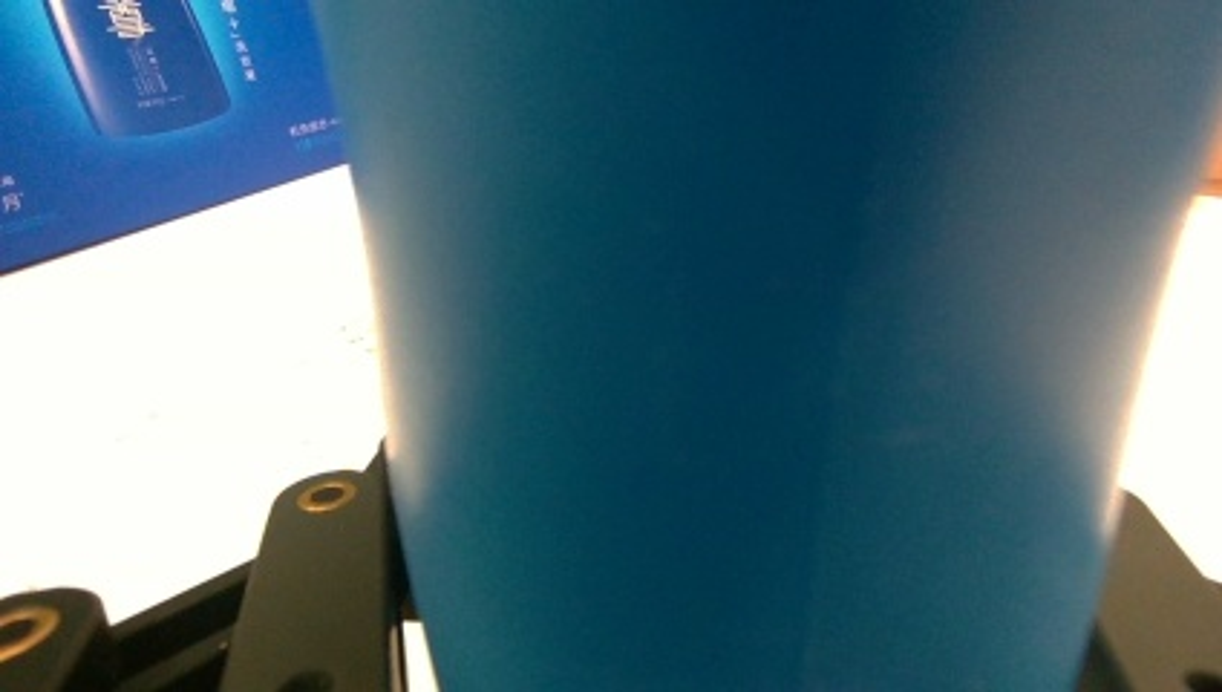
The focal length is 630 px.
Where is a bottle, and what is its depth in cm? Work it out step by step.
Pixel: (134, 47)
Edge pixels: (75, 80), (199, 33)
Span in pixels = √((199 − 75)² + (80 − 33)²) = 133 px
Real span ≈ 6.2 cm
Distance from the camera = focal length × real span ÷ span in pixels = 630 × 6.2 ÷ 133 = 29.4 cm
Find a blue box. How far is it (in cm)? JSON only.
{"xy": [168, 108], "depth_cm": 32.8}
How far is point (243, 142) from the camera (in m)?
0.362
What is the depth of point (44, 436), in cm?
18.9
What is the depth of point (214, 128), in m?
0.348
